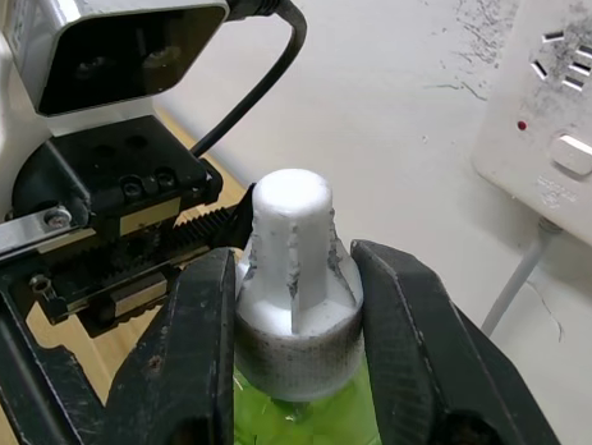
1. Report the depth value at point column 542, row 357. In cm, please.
~31.0 cm.
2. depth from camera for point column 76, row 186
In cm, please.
~12.2 cm.
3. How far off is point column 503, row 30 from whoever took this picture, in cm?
~26.0 cm.
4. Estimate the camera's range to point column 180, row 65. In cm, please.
~12.7 cm.
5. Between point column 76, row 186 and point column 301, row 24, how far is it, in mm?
~101 mm.
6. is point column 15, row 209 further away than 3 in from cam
Yes.
